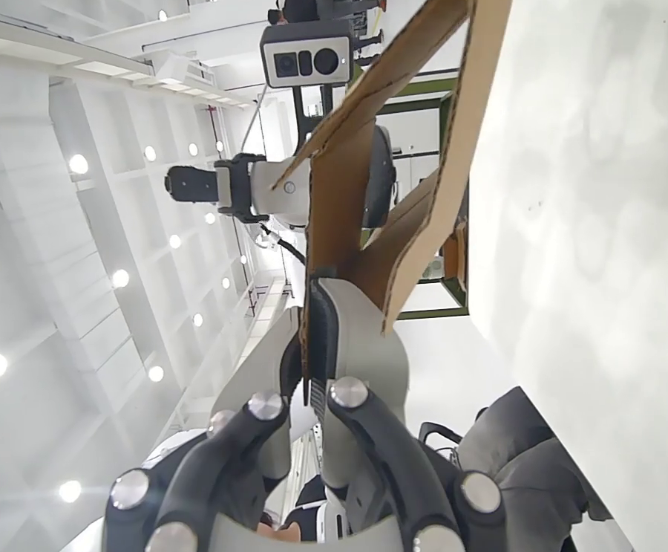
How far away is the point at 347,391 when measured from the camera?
0.273ft

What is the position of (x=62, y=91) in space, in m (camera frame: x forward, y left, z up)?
(4.112, 3.287, 2.248)

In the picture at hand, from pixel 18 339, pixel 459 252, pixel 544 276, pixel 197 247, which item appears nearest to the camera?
pixel 544 276

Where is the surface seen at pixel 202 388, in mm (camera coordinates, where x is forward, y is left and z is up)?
(5600, 2175, -1795)

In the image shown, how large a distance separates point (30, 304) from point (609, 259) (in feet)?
16.648

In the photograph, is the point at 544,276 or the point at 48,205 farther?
the point at 48,205

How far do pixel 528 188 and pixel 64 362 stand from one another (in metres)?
5.055

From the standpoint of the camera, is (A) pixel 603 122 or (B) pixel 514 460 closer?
(A) pixel 603 122

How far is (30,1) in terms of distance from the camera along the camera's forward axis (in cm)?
348.8

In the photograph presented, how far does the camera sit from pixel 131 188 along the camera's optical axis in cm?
470.5

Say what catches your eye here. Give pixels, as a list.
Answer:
- carton (341, 173)

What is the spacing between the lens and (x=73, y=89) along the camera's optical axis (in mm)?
4107

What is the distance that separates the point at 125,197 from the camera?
4586 mm

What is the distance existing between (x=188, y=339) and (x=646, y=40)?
19.408 ft

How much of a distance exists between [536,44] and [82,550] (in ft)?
2.367

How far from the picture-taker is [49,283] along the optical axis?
3778 mm

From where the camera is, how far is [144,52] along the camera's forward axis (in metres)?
4.461

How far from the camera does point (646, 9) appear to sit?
8.75 inches
